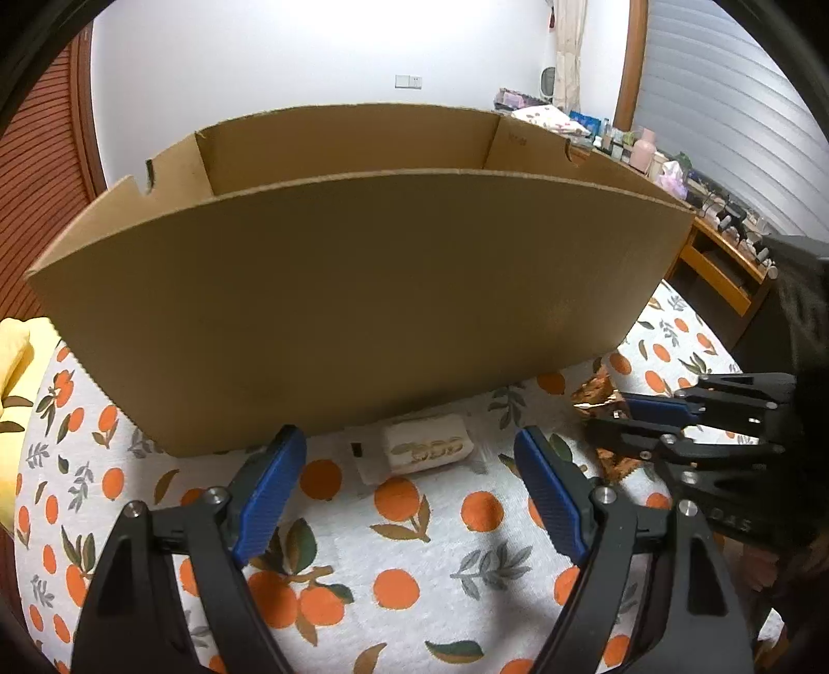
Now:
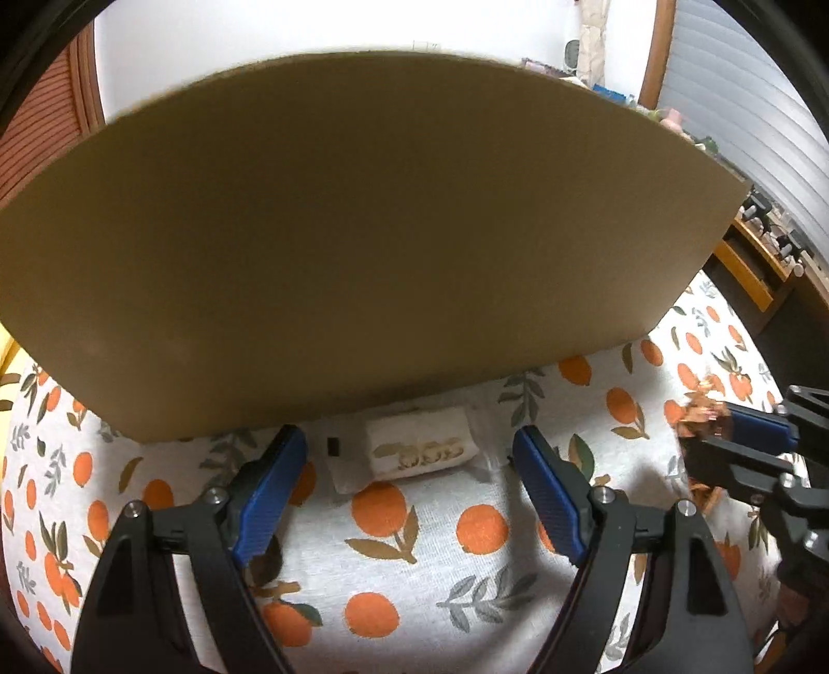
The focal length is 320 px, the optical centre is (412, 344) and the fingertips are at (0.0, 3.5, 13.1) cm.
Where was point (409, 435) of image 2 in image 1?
[420, 436]
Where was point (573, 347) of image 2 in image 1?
[550, 362]
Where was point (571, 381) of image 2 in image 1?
[548, 391]
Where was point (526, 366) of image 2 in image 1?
[510, 380]
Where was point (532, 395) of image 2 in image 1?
[516, 404]
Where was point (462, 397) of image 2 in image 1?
[460, 407]
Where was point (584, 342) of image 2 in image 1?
[559, 358]
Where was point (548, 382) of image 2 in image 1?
[528, 393]
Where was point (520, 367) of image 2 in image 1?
[505, 381]
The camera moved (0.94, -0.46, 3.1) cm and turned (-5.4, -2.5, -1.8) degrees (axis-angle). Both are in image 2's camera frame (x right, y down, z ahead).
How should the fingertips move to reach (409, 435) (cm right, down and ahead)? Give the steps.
Match in image 1: (420, 436)
Lens distortion: small
Without the rotation = (420, 436) rotated by (5.4, 2.5, 1.8) degrees = (431, 405)
Parallax in y = 405 - 435 = -30 px
Pixels from centre = 405 - 344 = 61 px
Depth = (focal length * move down - pixels from centre * move ahead) / parallax = (320 * (-0.46) - 61 * 3.1) / (-30) = (-147.2 - 189.1) / (-30) = -336.3 / (-30) = 11.2 cm
Right of the camera = (x - centre x) * depth / focal length = (409 - 412) * 11.2 / 320 = -0.1 cm
Down from the camera = (y - centre y) * depth / focal length = (435 - 344) * 11.2 / 320 = 3.2 cm
Offset = (right, down, depth) - fingertips = (-0.1, 3.2, 11.2) - (0.0, 3.5, 13.1) = (-0.1, -0.3, -1.9) cm
Is that point where the fingertips would close? yes
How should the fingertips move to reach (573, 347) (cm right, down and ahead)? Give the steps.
Match in image 1: (550, 362)
Lens distortion: too large to triangulate
Depth ~ 13.8 cm
Right of the camera ~ 7.6 cm
Down from the camera ~ 0.1 cm
Offset = (right, down, depth) - fingertips = (7.6, 0.1, 13.8) - (0.0, 3.5, 13.1) = (7.6, -3.4, 0.7) cm
Is that point where the fingertips would close? no
